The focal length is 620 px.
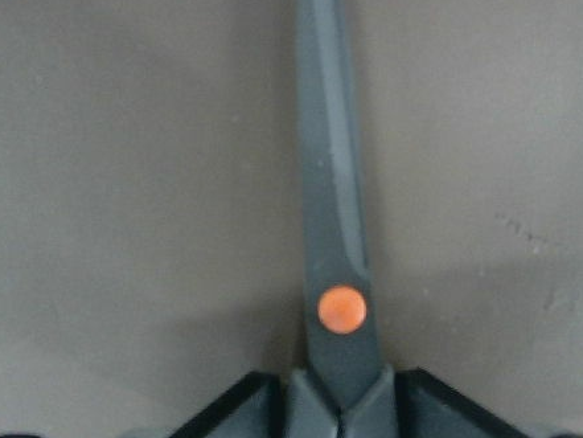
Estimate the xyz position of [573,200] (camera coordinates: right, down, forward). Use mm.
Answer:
(64, -4, 139)

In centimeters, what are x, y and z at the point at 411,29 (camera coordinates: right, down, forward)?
(2.5, -4.0, 13.1)

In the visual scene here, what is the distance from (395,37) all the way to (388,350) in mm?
71

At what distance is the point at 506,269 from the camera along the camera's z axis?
0.468ft

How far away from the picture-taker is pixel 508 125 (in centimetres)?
13.6

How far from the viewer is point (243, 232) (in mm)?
140

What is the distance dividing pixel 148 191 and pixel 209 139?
0.058ft

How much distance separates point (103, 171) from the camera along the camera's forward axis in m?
0.136

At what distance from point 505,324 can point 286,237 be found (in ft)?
0.184

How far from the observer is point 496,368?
0.485ft

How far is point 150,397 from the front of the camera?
14.8 centimetres

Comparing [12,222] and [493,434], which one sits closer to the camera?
[493,434]

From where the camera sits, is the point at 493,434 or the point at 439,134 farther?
the point at 439,134

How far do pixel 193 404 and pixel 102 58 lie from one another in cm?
8.2

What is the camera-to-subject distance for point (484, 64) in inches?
5.23

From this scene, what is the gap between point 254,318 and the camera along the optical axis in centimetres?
14.4

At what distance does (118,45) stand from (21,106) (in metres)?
0.025

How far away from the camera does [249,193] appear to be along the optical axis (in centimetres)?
13.8

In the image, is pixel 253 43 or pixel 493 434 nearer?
pixel 493 434

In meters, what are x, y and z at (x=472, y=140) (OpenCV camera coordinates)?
(0.040, -0.017, 0.136)

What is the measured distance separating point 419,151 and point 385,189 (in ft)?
0.037
